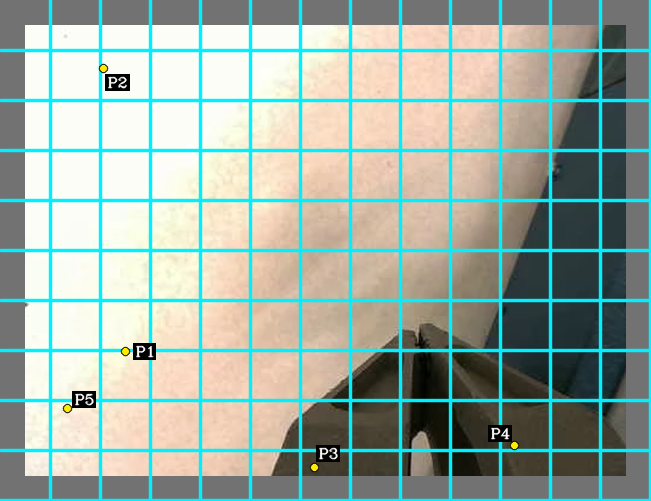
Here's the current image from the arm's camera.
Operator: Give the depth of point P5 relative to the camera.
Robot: About 8.5 inches.
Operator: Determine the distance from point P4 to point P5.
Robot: About 7.7 inches.
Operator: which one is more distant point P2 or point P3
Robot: Point P2.
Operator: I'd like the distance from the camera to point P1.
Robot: About 8.2 inches.
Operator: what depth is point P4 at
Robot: About 2.9 inches.
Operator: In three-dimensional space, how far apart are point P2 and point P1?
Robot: About 4.1 inches.
